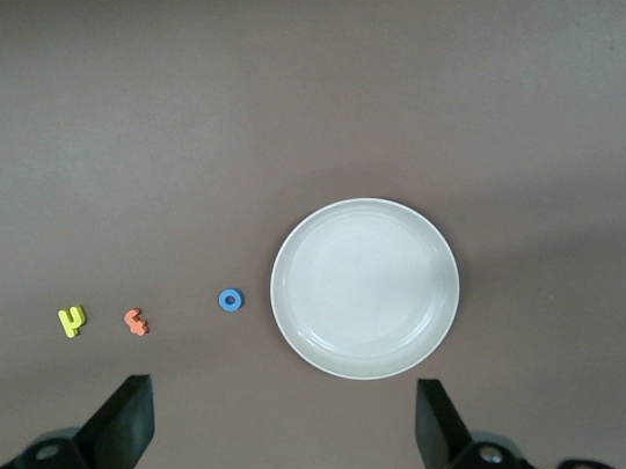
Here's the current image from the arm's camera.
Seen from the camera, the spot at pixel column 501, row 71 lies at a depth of 0.449 m.
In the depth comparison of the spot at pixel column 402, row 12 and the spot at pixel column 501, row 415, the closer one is the spot at pixel column 402, row 12.
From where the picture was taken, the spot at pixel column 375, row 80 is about 0.458 m away.
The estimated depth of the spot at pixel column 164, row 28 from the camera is 0.460 m.
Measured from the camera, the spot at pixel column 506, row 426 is 0.514 m away.
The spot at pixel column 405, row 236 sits 0.480 m from the camera.
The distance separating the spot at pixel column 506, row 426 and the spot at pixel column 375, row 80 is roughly 0.416 m.
